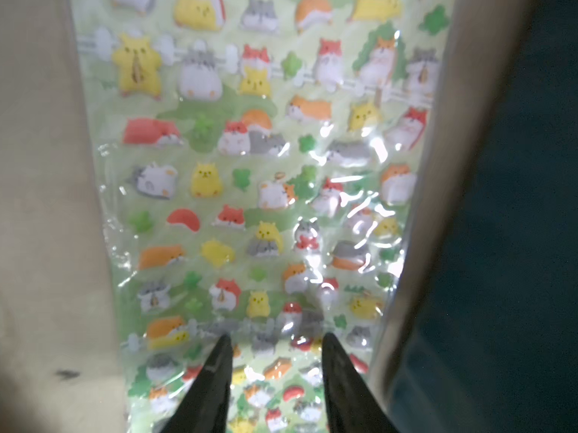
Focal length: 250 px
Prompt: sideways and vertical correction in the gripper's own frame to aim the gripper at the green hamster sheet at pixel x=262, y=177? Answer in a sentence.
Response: Move 1 centimetre left and 6 centimetres up.

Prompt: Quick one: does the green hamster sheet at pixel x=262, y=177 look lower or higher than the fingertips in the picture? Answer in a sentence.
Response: The green hamster sheet at pixel x=262, y=177 is higher in the picture.

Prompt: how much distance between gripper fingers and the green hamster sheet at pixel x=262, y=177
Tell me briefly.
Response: Close to 6 centimetres.

